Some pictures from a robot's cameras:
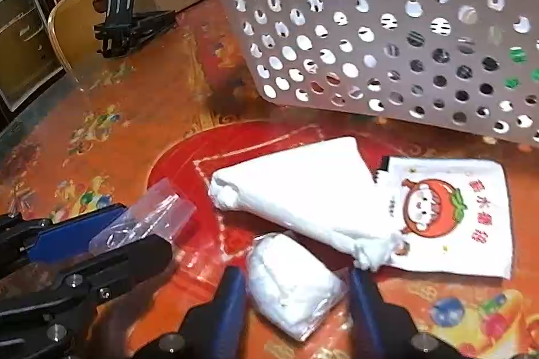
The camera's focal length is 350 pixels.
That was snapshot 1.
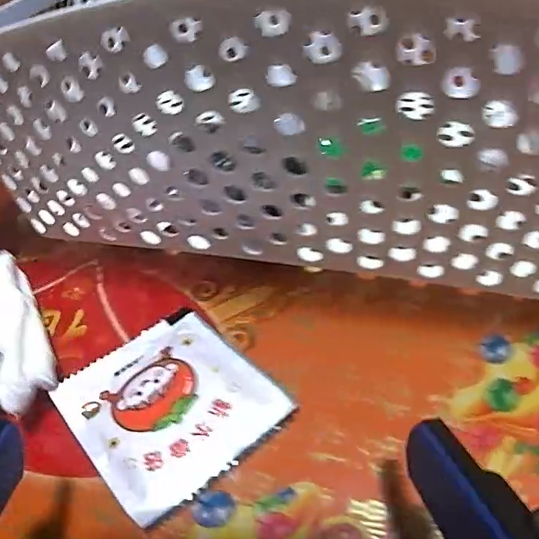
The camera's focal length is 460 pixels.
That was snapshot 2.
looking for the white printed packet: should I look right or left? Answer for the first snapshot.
Right.

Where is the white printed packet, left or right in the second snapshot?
Left.

